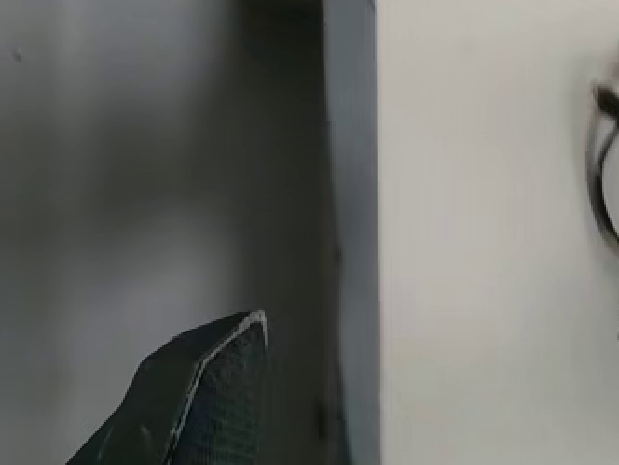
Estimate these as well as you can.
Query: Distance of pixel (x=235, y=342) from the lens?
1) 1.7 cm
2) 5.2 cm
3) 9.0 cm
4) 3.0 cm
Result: 3
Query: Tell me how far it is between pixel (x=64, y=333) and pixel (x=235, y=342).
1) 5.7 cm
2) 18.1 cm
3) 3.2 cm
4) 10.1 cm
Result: 1
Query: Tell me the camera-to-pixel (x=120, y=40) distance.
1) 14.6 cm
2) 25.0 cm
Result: 1
